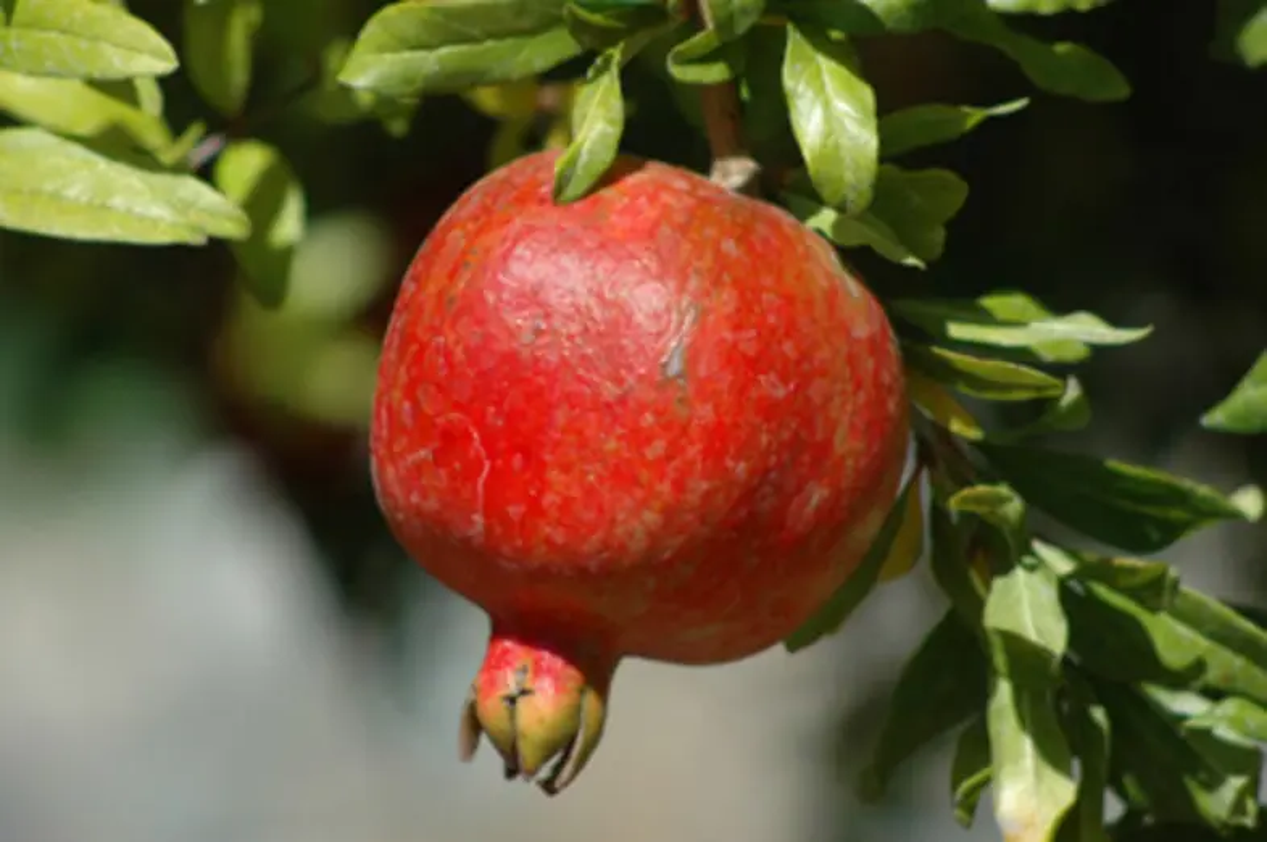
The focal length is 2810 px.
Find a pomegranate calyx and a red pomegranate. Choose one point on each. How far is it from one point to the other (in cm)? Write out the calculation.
Pomegranate calyx: at (537, 710), depth: about 43.8 cm
Red pomegranate: at (627, 434), depth: about 42.0 cm
Gap across the image: about 4.5 cm
Depth gap = 43.8 - 42.0 = 1.8 cm
Total distance = sqrt(gap across the image^2 + depth gap^2) = sqrt(4.5^2 + 1.8^2) = 4.8 cm
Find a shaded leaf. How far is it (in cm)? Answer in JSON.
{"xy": [1109, 497], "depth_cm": 48.8}
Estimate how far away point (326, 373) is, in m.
0.637
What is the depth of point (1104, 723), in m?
0.483
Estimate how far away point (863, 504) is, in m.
0.442
